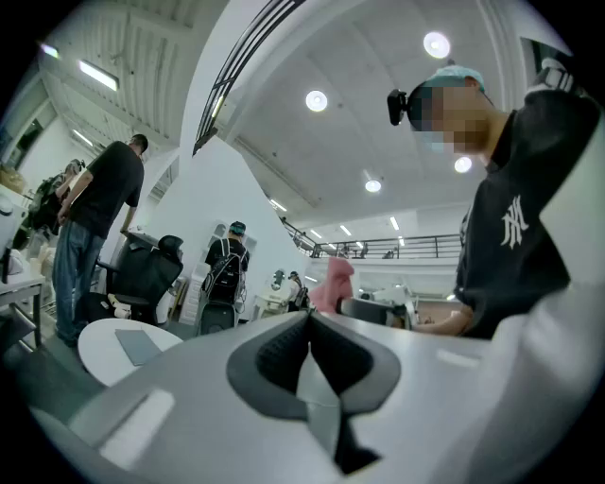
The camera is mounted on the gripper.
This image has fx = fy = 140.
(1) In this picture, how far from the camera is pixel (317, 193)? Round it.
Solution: Close to 7.2 meters.
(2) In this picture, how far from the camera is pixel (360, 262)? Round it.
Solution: Close to 5.7 meters.
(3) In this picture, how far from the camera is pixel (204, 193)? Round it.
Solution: Close to 2.7 meters.
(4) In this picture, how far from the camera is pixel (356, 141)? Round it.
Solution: Close to 4.4 meters.
